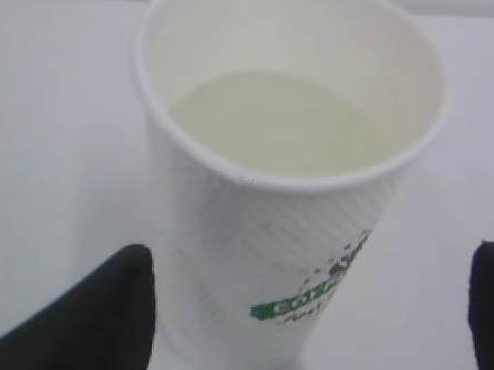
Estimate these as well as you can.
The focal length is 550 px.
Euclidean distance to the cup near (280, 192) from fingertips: 2.9 cm
